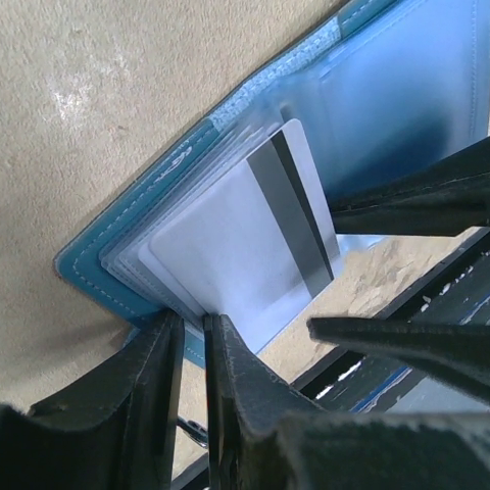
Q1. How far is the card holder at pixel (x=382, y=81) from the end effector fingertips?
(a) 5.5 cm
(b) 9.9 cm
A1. (b) 9.9 cm

